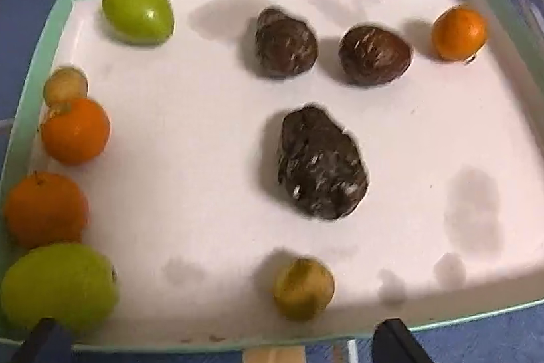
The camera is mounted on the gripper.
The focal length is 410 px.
From the camera's view, which side of the dark wrinkled fruit at (321, 170) should I push, left or right, to slide it toward the orange at (44, 209)? Right.
After turning this image 90 degrees to the right, is the orange at (44, 209) in the top or bottom half? Top.
